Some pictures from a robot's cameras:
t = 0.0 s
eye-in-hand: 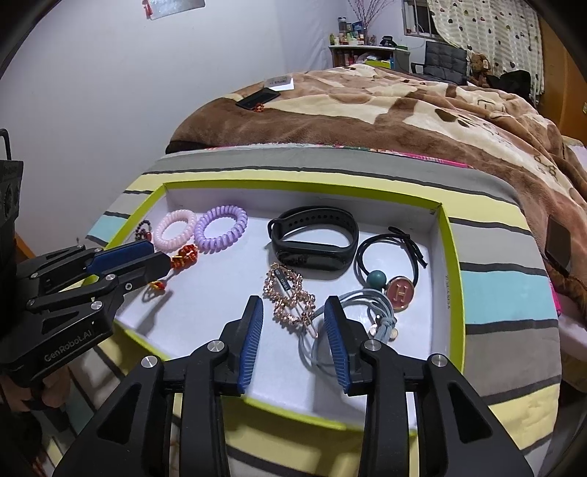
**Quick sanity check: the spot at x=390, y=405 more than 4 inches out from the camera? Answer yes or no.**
No

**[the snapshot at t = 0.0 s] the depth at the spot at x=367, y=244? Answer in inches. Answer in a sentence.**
The distance between the lens and the spot at x=367, y=244 is 6.3 inches.

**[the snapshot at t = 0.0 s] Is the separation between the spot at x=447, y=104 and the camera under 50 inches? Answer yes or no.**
Yes

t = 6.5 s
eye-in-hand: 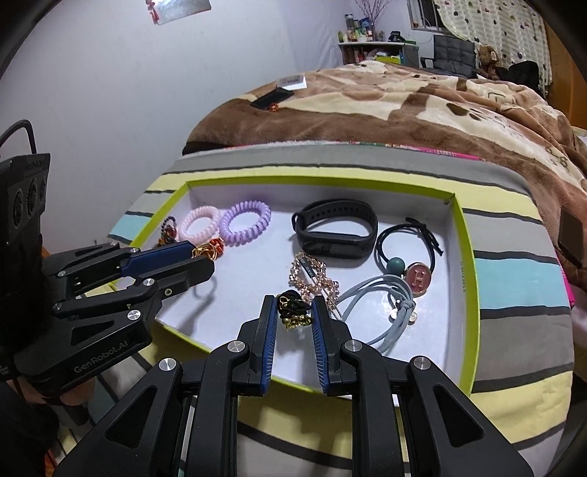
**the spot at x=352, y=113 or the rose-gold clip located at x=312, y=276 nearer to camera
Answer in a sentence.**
The spot at x=352, y=113 and the rose-gold clip located at x=312, y=276 differ in depth, and the closer of them is the rose-gold clip located at x=312, y=276.

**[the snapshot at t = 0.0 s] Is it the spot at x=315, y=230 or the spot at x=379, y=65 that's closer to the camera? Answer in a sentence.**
Of the spot at x=315, y=230 and the spot at x=379, y=65, the lower depth value goes to the spot at x=315, y=230.

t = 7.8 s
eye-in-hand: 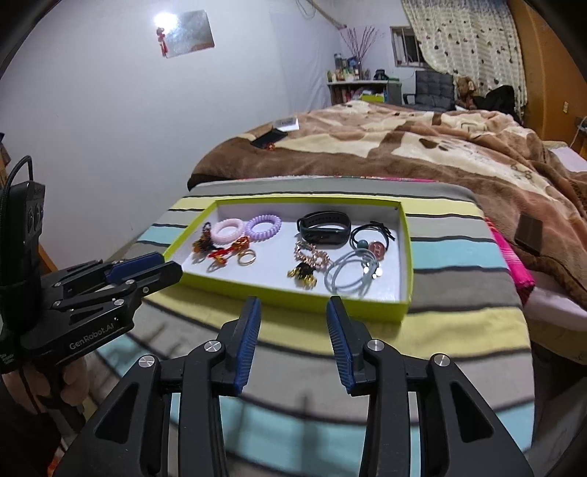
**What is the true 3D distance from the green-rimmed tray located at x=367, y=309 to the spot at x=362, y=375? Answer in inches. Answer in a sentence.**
The 3D distance between the green-rimmed tray located at x=367, y=309 and the spot at x=362, y=375 comes to 4.2 inches.

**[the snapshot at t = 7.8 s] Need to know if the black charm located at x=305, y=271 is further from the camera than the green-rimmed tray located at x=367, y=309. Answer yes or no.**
Yes

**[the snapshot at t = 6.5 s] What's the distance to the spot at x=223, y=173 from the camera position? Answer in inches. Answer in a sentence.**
The distance from the camera to the spot at x=223, y=173 comes out to 11.6 inches.

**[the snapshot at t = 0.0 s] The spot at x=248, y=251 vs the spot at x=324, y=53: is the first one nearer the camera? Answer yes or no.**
Yes

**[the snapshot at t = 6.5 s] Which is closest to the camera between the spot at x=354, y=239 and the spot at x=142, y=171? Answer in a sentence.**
Looking at the spot at x=354, y=239 and the spot at x=142, y=171, the camera sits closer to the spot at x=354, y=239.

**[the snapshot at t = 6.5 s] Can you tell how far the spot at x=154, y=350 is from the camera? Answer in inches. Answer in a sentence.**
From the look of it, the spot at x=154, y=350 is 5.6 inches from the camera.

